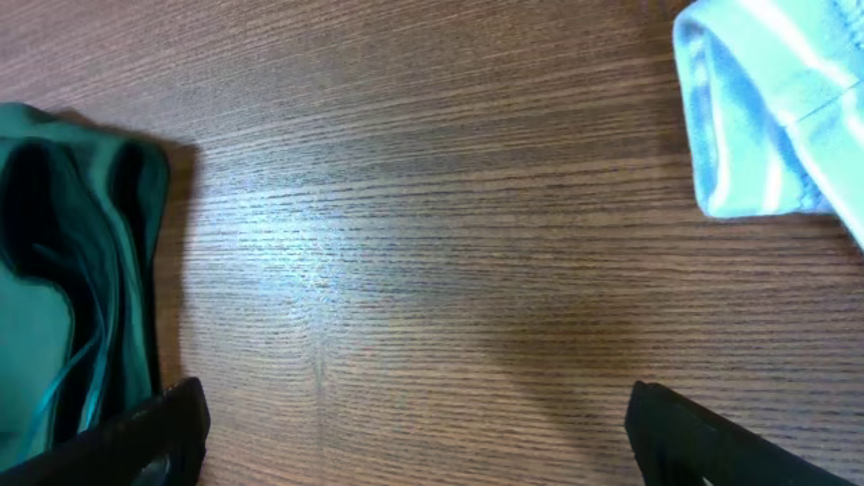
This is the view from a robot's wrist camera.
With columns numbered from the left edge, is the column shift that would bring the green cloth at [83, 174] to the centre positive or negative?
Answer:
positive
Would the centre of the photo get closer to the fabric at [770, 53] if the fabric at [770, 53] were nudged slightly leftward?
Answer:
yes
